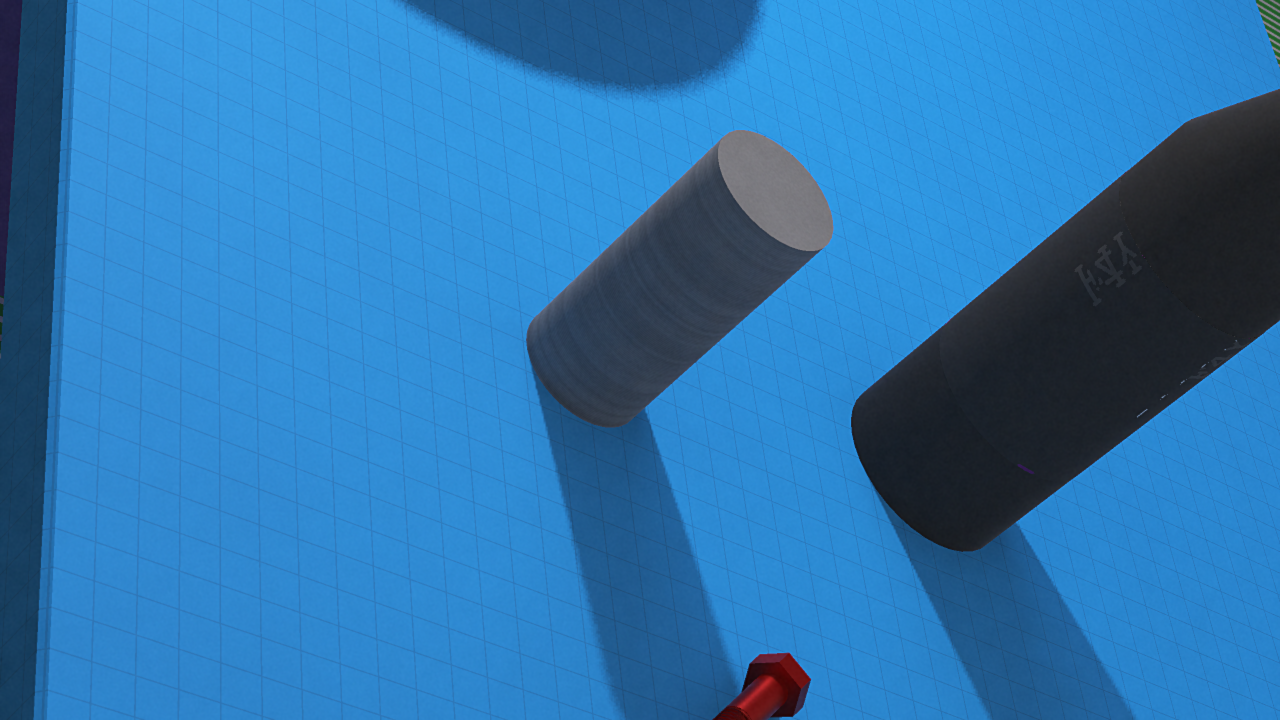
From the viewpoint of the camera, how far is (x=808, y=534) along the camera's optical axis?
80.2 cm

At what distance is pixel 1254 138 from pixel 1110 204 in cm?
4.7

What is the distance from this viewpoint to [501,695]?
0.68 m

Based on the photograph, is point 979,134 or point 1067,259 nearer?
point 1067,259

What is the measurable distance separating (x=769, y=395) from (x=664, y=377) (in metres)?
0.08

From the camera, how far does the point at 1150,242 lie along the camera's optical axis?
773mm

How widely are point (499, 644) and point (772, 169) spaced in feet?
0.48

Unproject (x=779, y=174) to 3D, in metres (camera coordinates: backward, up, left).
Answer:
(-0.738, 0.049, -0.037)

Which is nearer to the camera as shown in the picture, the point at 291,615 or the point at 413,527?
the point at 291,615

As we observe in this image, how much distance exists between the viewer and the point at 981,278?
95.4cm

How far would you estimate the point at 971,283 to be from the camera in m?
0.95

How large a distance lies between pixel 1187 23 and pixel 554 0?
0.41 metres

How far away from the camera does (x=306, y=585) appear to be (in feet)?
2.17

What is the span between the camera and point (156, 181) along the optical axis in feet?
2.33

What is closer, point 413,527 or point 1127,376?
point 413,527

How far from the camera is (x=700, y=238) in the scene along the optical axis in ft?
2.38

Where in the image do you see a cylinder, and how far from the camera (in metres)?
(679,279), 0.732 metres

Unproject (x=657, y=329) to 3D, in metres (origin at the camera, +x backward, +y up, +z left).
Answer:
(-0.742, 0.008, -0.005)
